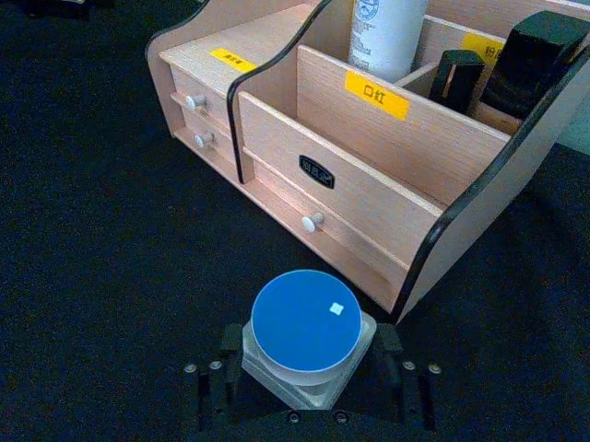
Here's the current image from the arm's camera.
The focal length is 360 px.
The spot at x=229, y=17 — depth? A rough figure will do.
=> 33 cm
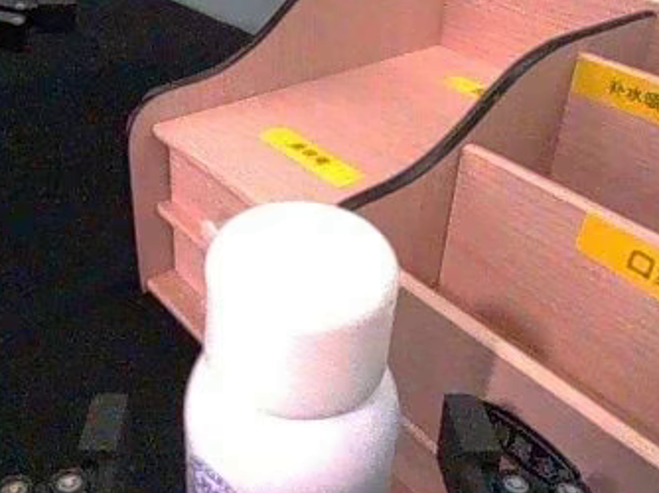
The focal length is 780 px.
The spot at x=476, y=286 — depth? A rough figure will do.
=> 29 cm
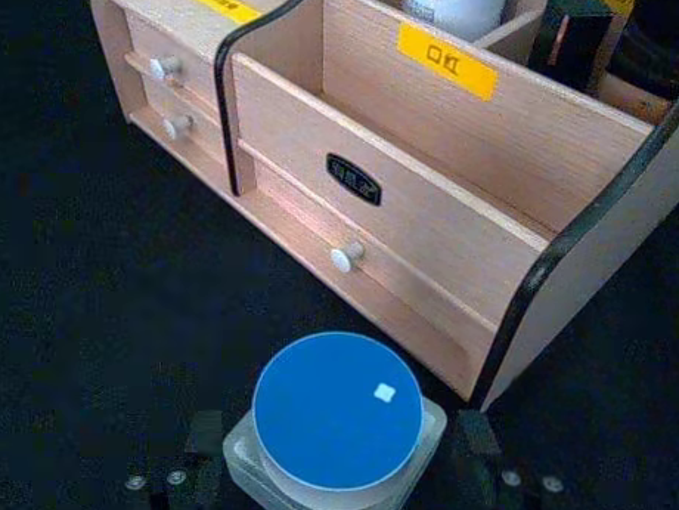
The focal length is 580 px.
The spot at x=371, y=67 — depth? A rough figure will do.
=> 27 cm
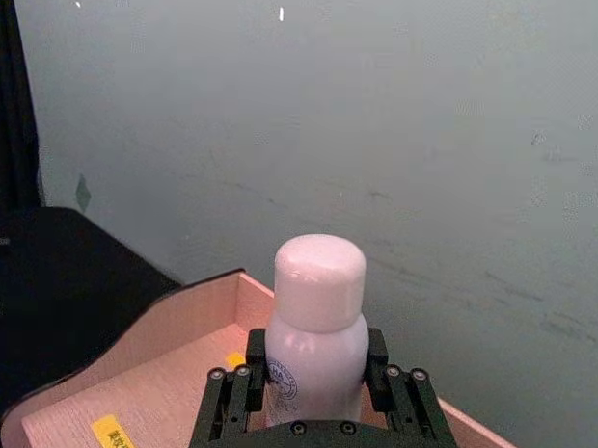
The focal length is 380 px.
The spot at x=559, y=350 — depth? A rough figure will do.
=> 27 cm
